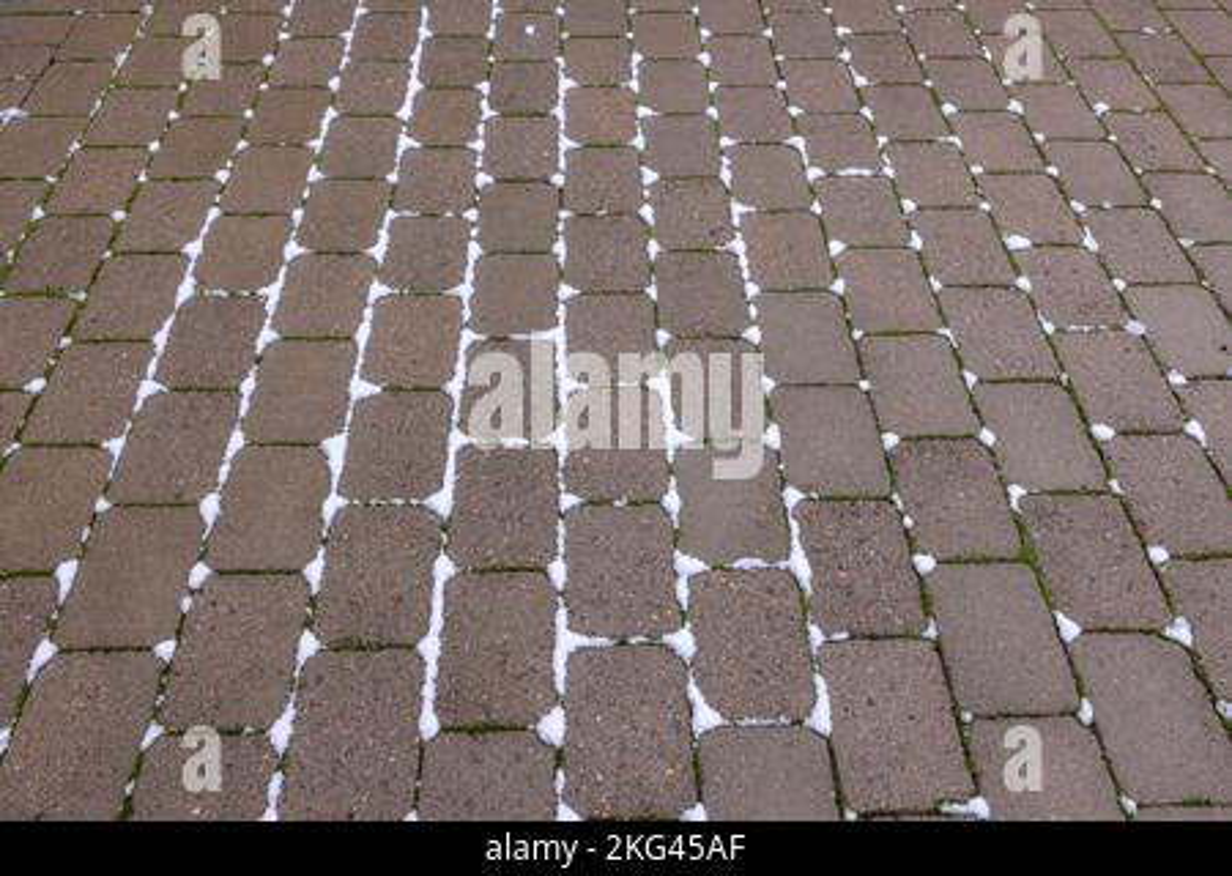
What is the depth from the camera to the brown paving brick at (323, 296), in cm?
328.7
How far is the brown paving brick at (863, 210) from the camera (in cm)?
360.4
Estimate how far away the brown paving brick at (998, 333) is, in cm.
319.5
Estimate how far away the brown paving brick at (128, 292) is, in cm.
327.1
